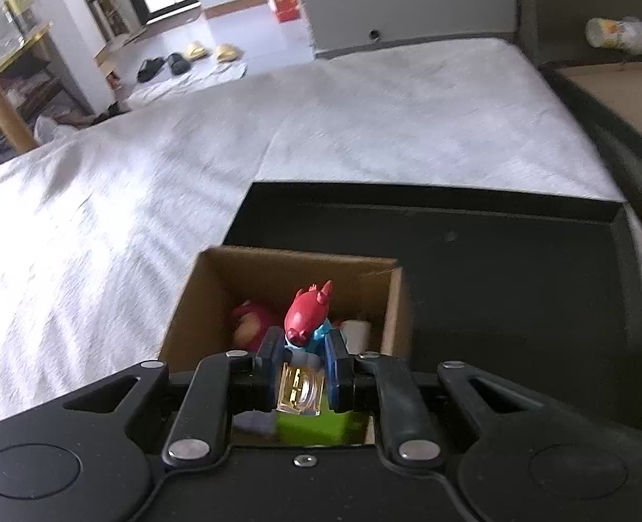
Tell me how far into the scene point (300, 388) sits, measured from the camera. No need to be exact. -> 12 cm
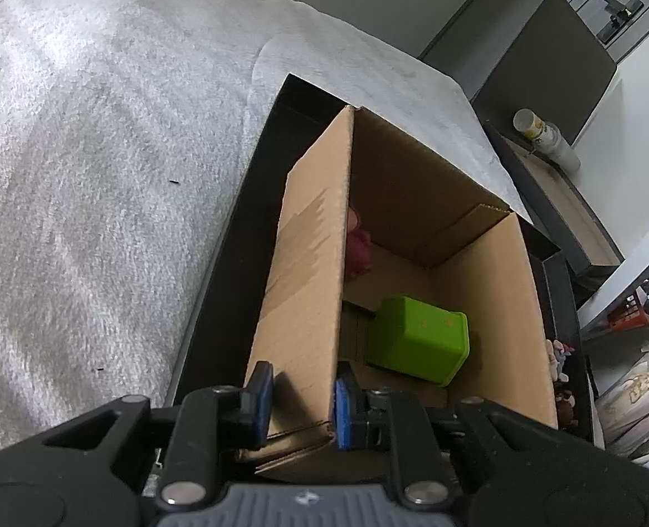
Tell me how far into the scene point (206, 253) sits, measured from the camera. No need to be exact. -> 19 cm
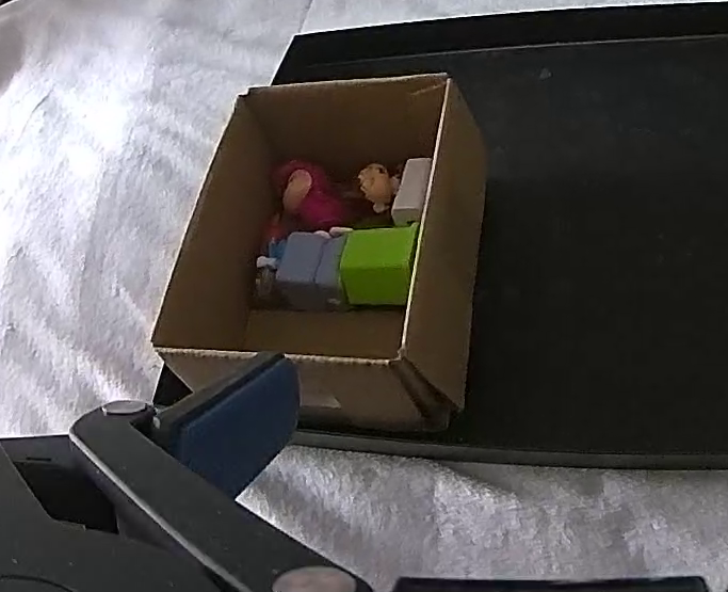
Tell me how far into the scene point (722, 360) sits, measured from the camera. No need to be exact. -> 31 cm
